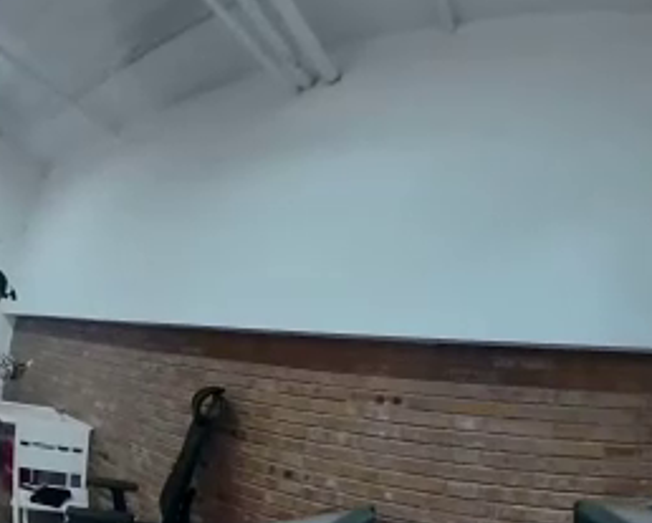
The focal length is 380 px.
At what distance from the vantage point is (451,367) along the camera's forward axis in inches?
50.36

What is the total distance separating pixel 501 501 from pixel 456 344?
23.06 inches

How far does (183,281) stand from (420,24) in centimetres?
182.8

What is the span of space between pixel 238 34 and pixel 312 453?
6.392ft

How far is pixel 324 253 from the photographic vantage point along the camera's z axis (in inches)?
63.41

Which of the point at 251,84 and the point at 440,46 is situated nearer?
the point at 440,46

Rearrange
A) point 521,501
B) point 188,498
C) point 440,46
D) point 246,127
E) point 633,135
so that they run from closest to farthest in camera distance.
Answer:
point 521,501 < point 633,135 < point 188,498 < point 440,46 < point 246,127

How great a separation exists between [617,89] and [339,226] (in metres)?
1.296

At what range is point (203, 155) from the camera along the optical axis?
243.6cm

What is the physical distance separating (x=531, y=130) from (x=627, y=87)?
47.1 cm

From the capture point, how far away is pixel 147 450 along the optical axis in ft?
6.606

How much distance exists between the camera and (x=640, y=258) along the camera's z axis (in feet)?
3.048

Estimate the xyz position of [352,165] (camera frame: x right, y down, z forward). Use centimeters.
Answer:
(10.6, -42.9, 172.7)

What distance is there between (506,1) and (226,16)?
132.9cm

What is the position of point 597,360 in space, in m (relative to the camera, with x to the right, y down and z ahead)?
(0.879, 0.317, 0.999)

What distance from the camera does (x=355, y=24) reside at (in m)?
2.043

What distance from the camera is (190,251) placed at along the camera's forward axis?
6.954 feet

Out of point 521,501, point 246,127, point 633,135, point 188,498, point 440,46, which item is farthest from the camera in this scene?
point 246,127

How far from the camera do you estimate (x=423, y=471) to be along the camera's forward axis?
1.190 meters

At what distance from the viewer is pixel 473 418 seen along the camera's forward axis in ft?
3.824

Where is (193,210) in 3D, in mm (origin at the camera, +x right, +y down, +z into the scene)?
(-745, -286, 2249)

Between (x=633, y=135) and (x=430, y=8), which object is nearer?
(x=633, y=135)

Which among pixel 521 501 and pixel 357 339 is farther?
pixel 357 339
